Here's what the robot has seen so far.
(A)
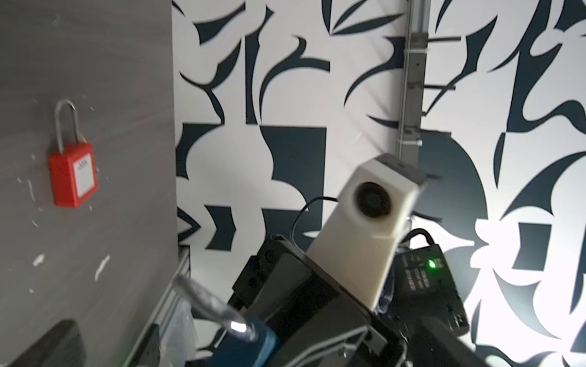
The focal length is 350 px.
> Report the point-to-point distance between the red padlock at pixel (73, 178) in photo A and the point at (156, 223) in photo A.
28.0 cm.
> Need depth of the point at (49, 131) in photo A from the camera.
26.8 cm.
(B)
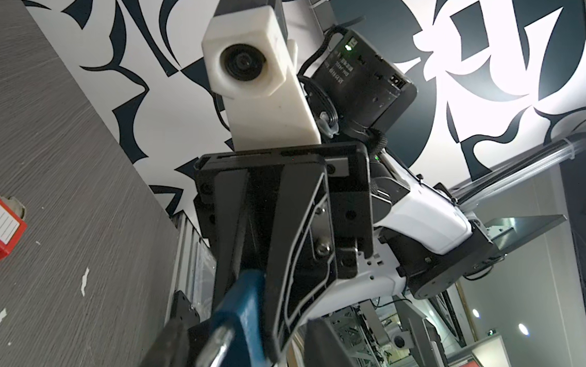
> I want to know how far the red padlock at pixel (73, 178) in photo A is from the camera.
27.7 cm.
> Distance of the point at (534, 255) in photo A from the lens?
78.2 cm.
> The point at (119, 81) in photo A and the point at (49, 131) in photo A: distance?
14.0 cm.
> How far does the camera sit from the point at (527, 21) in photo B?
73.2 cm.
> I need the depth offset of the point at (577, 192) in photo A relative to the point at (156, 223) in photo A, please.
20.0 cm.
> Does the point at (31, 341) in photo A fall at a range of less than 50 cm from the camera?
Yes.
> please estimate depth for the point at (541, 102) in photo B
82.1 cm.
